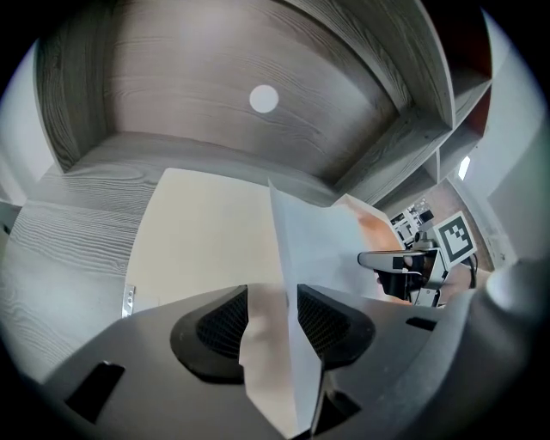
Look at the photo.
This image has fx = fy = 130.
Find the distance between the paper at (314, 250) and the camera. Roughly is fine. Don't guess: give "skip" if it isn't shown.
About 15 cm.
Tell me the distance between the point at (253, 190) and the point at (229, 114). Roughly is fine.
About 15 cm apart.
